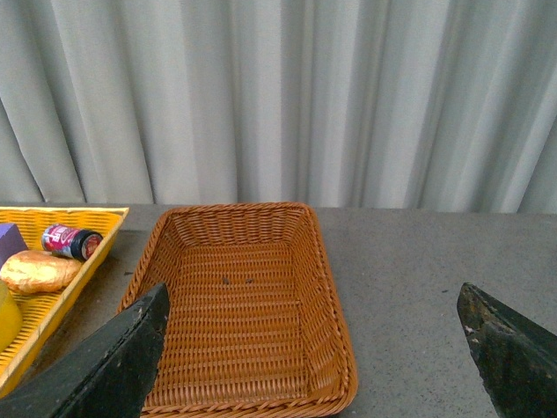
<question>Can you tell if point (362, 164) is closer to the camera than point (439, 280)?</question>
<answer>no</answer>
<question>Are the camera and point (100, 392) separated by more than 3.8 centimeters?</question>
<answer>yes</answer>
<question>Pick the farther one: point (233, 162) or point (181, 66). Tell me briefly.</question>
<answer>Of point (233, 162) and point (181, 66), the camera is farther from point (233, 162).</answer>
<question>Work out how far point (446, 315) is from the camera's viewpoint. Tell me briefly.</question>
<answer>From where the picture was taken, point (446, 315) is about 45.7 centimeters away.</answer>
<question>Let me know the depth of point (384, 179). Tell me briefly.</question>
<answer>The camera is separated from point (384, 179) by 69.8 centimeters.</answer>
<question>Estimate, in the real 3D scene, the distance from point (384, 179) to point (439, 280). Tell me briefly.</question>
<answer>Taking depth into account, point (384, 179) and point (439, 280) are 24.6 centimeters apart.</answer>
